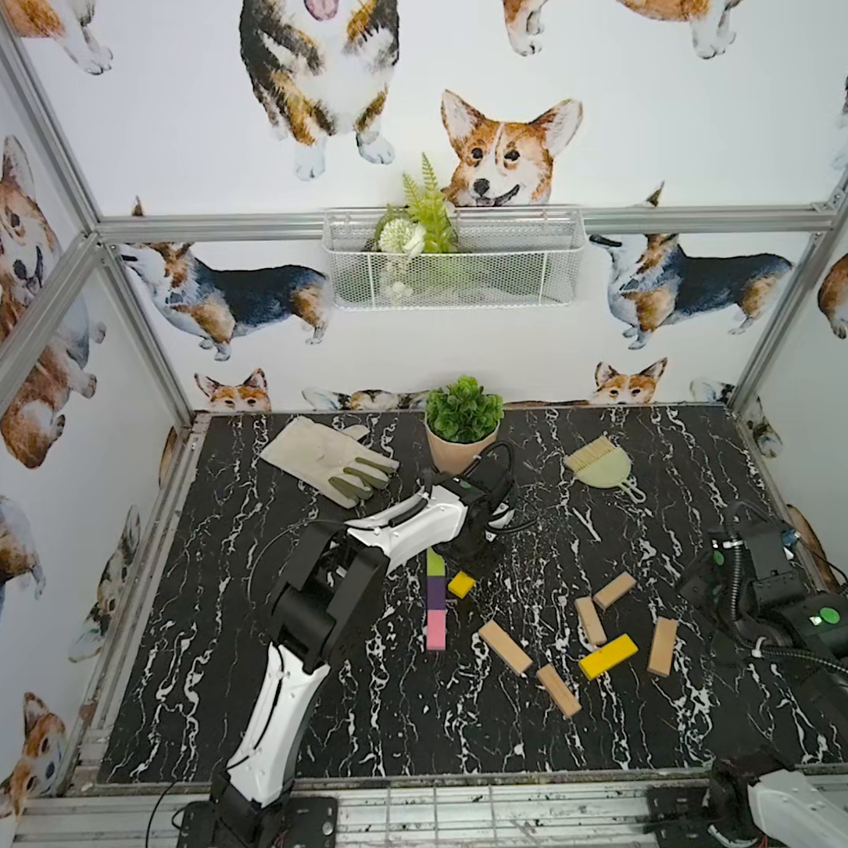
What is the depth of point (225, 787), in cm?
65.1
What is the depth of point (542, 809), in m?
0.773
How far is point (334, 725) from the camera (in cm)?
84.0
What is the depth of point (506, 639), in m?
0.910
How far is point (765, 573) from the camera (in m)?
0.576
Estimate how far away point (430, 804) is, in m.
0.779
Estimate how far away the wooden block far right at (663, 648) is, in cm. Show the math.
True span ≈ 9.3 cm
Endpoints: (658, 678), (668, 619)
Span in the image = √((668 - 658)² + (678 - 619)²) = 60 px
Focal length ≈ 580 px
Depth = focal length × true span / span in the image = 580 × 9.3 / 60 = 89.9 cm
